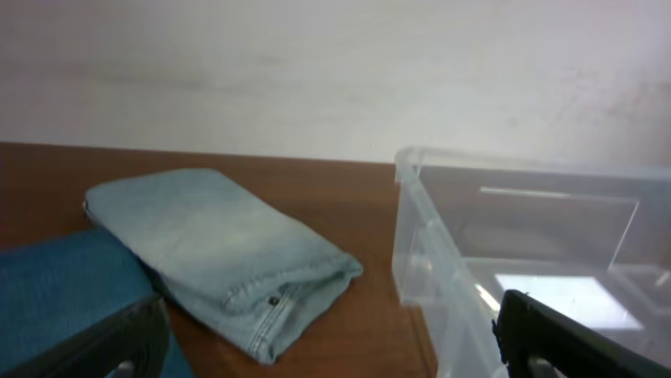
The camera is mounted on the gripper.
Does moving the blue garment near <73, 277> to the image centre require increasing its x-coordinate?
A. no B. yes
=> B
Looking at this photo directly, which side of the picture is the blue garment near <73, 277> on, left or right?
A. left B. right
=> A
